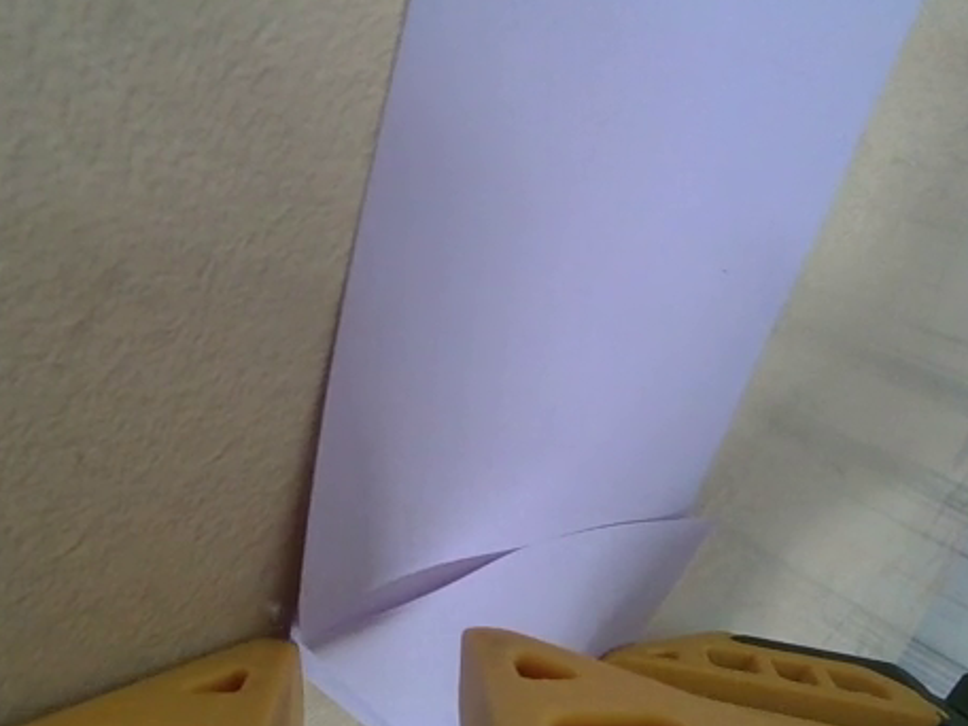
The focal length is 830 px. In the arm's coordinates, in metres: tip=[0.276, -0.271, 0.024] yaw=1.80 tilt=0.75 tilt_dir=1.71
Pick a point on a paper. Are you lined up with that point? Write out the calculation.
Paper: at (646, 52)
Spot straight below the gripper: (332, 631)
Gap right in the picture ~ 0.045 m
Gap up in the picture ~ 0.061 m
Picture right, in the arm's axes = (cos(yaw), sin(yaw)) = (cos(1.80), sin(1.80)) = (-0.227, 0.974)
Picture up, in the arm's axes = (-sin(yaw), cos(yaw)) = (-0.974, -0.227)
Move = gap right * picture right + gap up * picture up = 0.045 * (-0.227, 0.974) + 0.061 * (-0.974, -0.227) = (-0.070, 0.030) m
Goal = tip + move = (0.276, -0.271) + (-0.070, 0.030) = (0.206, -0.241) m
Distance to move = sqrt((-0.070)**2 + 0.030**2) = 0.076 m
Lined up (within 0.02 m)? 0.076 >= 0.02, so no
